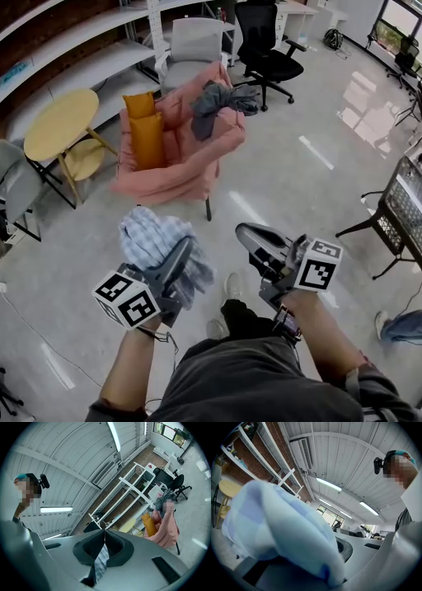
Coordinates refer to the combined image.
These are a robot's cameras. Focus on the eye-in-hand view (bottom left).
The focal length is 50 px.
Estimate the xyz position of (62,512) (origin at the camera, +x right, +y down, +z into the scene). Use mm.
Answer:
(-2214, 362, 2093)

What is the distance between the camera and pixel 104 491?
269.2 cm

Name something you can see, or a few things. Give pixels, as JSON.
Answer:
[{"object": "armchair", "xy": [166, 529]}]

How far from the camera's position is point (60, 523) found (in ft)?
7.98

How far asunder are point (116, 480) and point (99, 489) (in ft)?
3.44

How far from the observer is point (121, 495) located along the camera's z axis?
7.719 feet

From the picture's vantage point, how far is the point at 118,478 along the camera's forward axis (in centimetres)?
244.2

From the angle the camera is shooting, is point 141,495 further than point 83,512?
No

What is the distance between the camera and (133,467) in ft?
5.12

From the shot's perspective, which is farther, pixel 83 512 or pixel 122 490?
pixel 83 512

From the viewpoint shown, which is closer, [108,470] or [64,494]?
[64,494]

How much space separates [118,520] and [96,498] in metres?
1.72

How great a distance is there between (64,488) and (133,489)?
8.053 feet

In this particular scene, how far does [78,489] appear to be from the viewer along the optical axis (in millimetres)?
1894

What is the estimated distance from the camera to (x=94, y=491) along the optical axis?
2844mm

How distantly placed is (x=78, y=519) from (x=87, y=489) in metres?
2.58

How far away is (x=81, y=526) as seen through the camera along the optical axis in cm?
329.5

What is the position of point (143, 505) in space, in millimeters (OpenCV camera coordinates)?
(1585, -11, 1814)
